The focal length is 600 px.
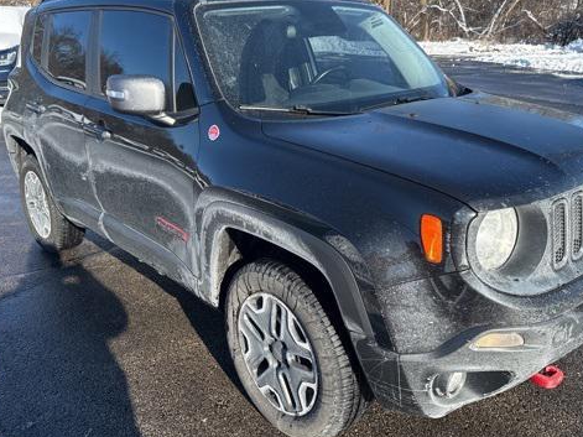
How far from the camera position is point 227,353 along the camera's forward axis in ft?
11.4

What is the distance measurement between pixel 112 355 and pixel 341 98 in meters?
1.94

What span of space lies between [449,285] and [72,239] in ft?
11.9

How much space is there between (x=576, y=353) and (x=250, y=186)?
2.08 metres

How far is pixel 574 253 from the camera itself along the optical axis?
2363mm

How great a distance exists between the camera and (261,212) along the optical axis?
8.13 ft

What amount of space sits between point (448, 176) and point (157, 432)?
69.0 inches

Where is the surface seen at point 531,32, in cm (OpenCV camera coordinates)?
(1414, -1094, 3506)

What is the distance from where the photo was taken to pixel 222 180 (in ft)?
8.78

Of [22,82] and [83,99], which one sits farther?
[22,82]

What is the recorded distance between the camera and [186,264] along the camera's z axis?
3.09m

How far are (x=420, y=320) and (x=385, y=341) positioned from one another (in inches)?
6.1

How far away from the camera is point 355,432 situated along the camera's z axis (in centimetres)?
275

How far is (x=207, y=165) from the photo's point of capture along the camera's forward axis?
2.77 meters

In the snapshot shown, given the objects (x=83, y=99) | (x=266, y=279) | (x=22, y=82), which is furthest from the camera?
(x=22, y=82)

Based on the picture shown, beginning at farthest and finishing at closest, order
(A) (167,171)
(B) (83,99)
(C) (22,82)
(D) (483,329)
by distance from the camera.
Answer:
1. (C) (22,82)
2. (B) (83,99)
3. (A) (167,171)
4. (D) (483,329)

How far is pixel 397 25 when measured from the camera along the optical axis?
13.3 feet

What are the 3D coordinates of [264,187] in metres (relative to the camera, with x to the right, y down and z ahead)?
(-0.11, -0.13, 2.48)

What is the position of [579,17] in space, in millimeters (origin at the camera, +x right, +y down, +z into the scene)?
(15307, -10643, 31543)

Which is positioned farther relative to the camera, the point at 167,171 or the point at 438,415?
the point at 167,171

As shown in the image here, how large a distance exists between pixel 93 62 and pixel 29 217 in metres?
1.98

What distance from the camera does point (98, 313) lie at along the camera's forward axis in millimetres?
3968

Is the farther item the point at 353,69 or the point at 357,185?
the point at 353,69
